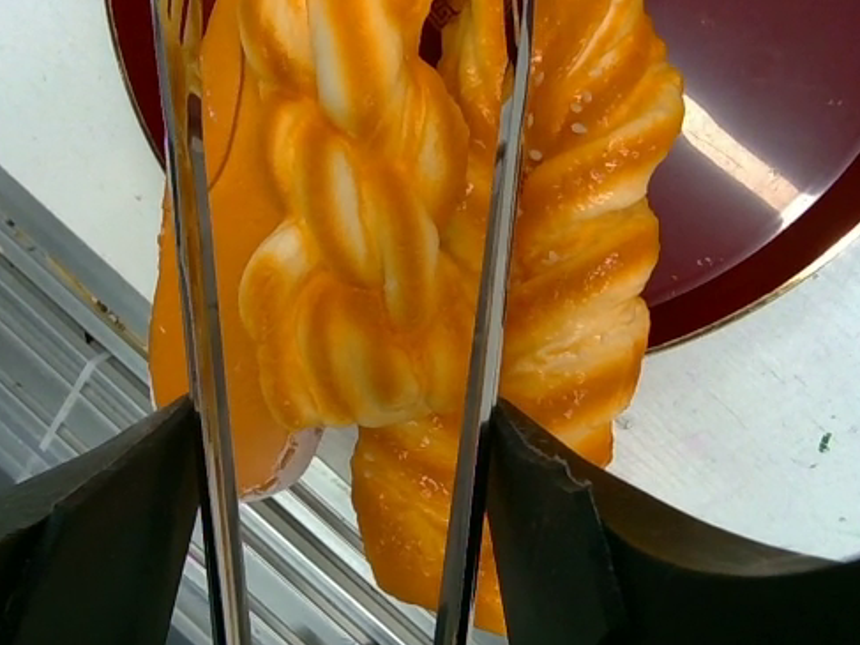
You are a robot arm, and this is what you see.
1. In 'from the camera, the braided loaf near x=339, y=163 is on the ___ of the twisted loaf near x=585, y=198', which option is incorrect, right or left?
right
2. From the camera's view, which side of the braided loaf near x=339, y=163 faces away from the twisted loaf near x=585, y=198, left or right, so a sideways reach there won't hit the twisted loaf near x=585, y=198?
left
